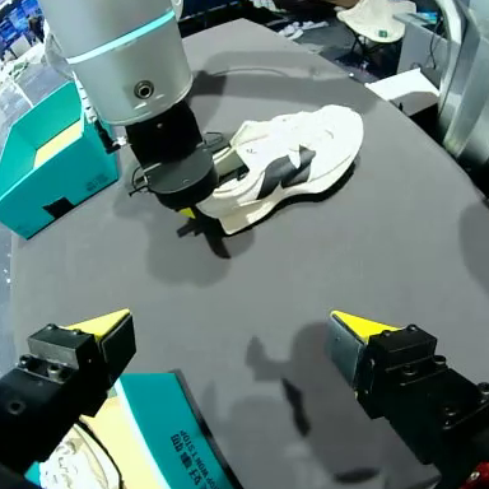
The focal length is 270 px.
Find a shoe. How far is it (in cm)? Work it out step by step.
Pixel: (290, 155)
Edge pixels: (260, 122), (294, 195)
Apparent size = sqrt((294 - 260)**2 + (195 - 122)**2) = 81 px
Physical size ~ 11.6 cm
Distance = focal length * physical size / apparent size = 270 * 11.6 / 81 = 38.7 cm
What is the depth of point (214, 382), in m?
0.313
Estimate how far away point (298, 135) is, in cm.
36.0
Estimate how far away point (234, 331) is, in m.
0.345
